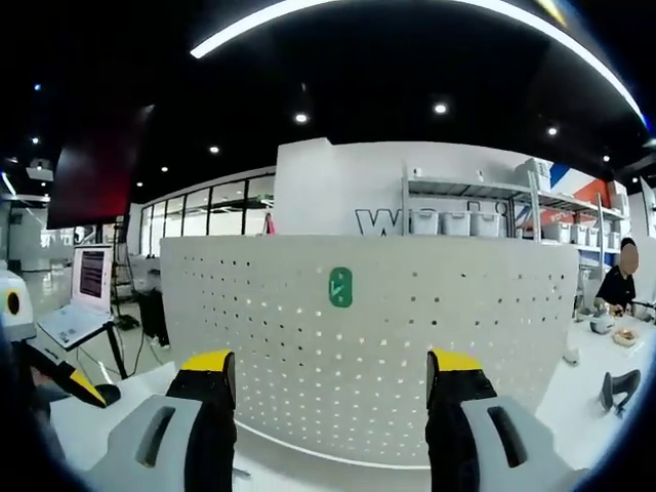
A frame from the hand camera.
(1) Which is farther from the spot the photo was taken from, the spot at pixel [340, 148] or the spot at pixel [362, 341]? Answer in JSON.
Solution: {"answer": "spot at pixel [340, 148]"}
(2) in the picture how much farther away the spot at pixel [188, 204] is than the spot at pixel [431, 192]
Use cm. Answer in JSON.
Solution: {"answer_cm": 211}
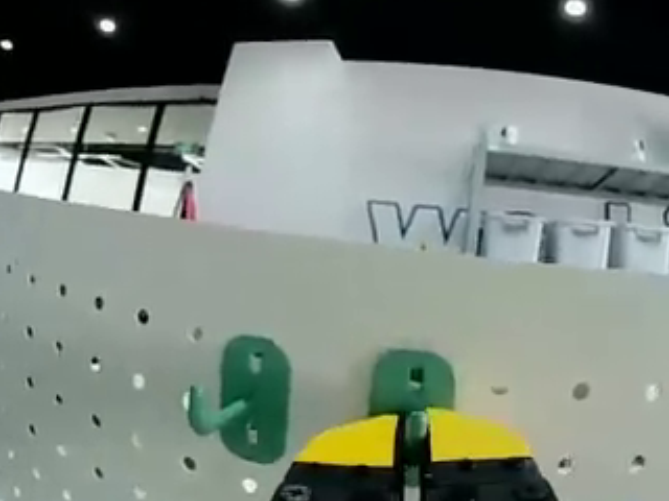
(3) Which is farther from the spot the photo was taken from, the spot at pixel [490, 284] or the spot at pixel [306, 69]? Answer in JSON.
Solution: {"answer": "spot at pixel [306, 69]"}
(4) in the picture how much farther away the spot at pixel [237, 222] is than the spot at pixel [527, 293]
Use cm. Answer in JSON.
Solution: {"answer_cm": 248}
